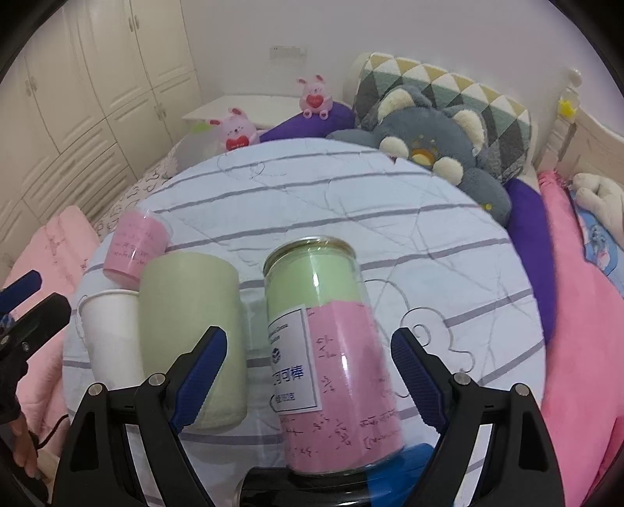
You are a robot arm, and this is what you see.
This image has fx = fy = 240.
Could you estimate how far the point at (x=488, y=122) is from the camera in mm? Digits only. 511
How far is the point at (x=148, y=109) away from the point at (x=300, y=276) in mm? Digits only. 1914
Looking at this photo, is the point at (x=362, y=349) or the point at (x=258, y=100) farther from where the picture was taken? point at (x=258, y=100)
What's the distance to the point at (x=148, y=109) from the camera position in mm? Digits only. 1163
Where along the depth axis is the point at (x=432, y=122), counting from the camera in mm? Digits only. 551
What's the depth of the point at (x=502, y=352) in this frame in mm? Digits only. 149
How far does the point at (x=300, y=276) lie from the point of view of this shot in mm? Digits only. 130
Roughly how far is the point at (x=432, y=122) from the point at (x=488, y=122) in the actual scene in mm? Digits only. 230
